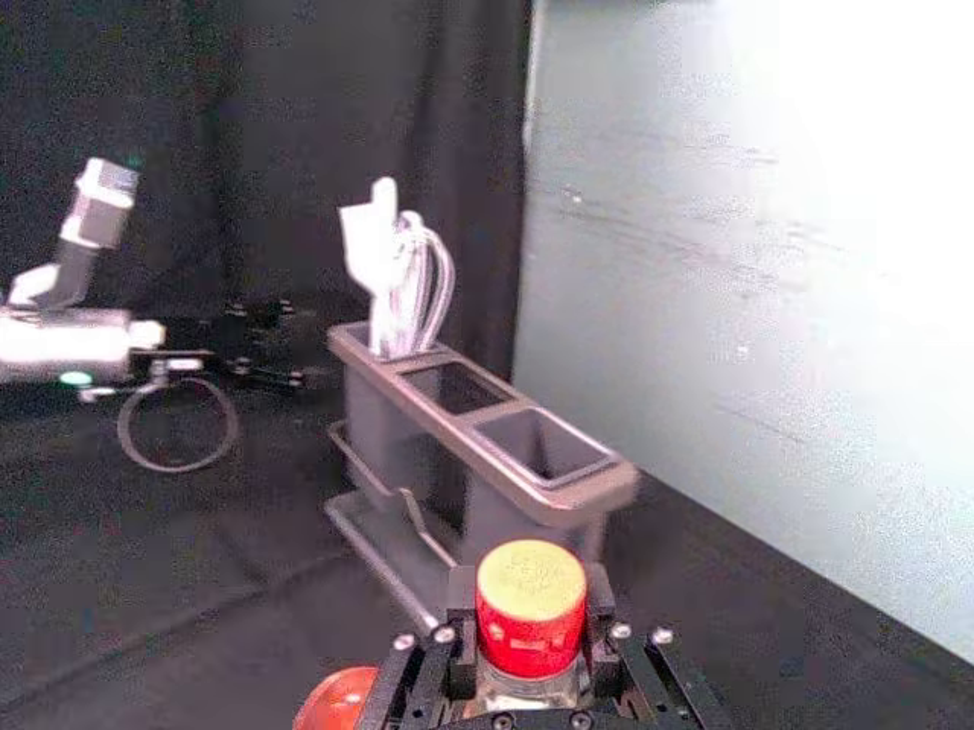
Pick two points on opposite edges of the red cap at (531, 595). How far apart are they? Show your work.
Real span ≈ 3.1 cm
Edges: (531, 540), (531, 680)
Span in the image = 680 − 540 = 140 px
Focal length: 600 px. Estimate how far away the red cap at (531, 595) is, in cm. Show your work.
Distance = focal length × real span / span in the image = 600 × 3.1 / 140 = 13.3 cm
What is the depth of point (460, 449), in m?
0.30
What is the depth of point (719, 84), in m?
0.73
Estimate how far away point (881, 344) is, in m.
0.66
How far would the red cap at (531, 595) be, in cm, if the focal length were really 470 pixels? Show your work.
Distance = focal length × real span / span in the image = 470 × 3.1 / 140 = 10.4 cm
